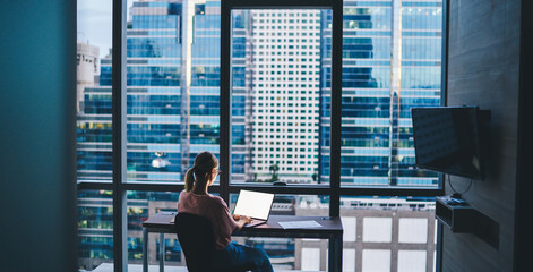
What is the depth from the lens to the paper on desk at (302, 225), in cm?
322.5
